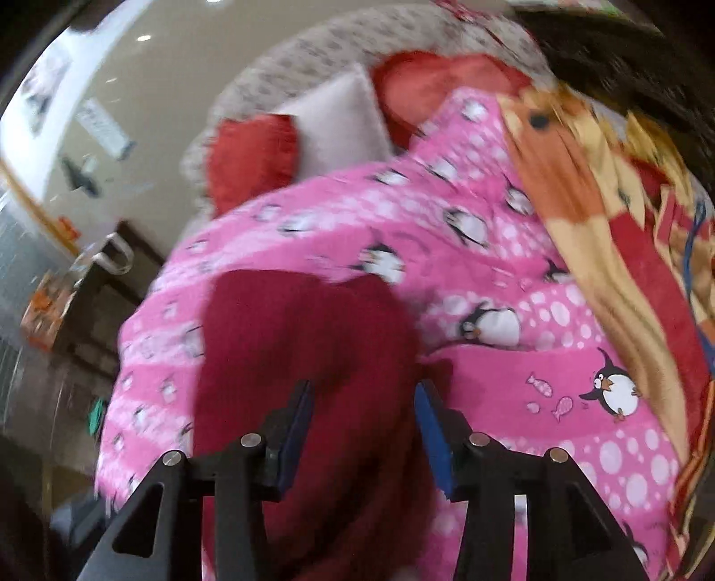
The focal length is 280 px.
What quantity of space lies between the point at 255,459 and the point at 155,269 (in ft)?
7.395

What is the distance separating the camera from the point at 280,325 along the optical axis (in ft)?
0.611

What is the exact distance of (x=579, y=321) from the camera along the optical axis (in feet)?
0.573

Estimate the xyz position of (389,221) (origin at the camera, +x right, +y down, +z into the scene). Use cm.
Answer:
(2.9, -8.9, 24.6)

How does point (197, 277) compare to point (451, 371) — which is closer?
point (451, 371)

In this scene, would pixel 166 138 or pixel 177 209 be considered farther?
pixel 177 209

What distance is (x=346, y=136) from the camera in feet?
1.917

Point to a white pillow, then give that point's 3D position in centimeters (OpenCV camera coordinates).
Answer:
(339, 120), at (-5.0, -49.8, 56.8)

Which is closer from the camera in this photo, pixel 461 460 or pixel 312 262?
pixel 461 460

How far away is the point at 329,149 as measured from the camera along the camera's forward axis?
59.4 centimetres

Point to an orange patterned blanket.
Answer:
[603,214]

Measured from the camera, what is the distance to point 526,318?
191 millimetres

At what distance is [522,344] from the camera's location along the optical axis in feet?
0.629

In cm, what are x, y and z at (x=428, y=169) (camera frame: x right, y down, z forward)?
(9.6, -20.5, 33.5)

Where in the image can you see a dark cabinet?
[90,304]

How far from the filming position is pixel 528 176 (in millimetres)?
206

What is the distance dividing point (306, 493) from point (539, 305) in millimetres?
218

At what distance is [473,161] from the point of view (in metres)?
0.293

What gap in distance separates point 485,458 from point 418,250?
0.196 m

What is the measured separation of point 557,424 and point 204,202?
4.005 feet
